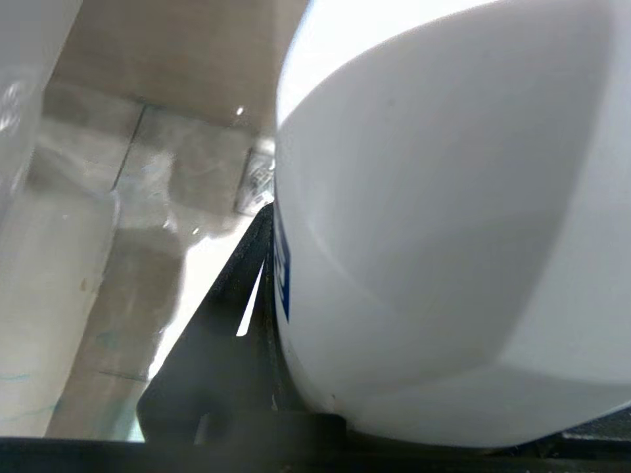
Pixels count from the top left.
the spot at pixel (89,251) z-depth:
550 millimeters
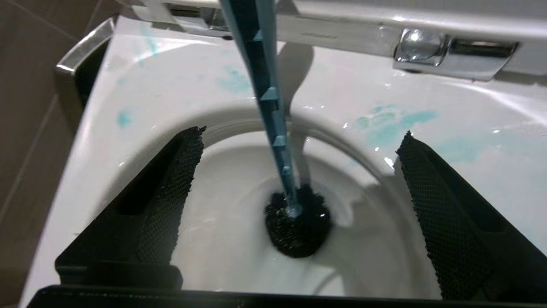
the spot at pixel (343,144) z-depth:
201 millimeters
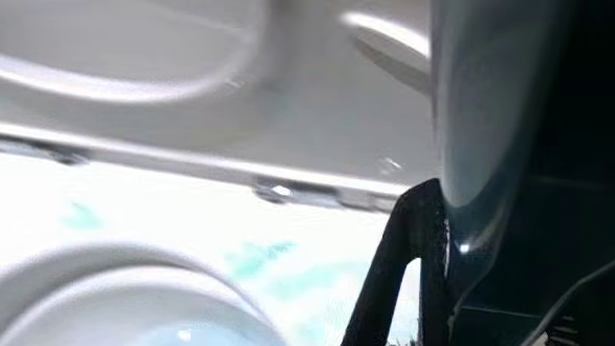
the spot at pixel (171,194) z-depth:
481 millimeters
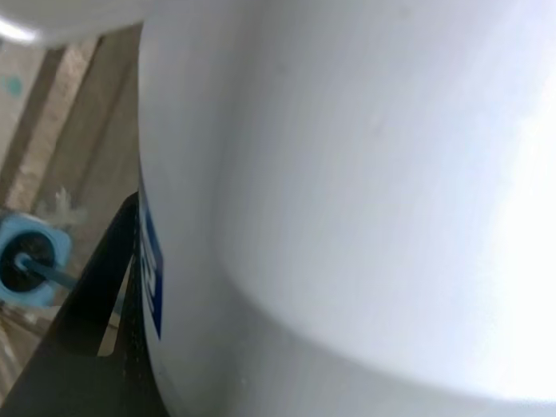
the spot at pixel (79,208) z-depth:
856 millimeters
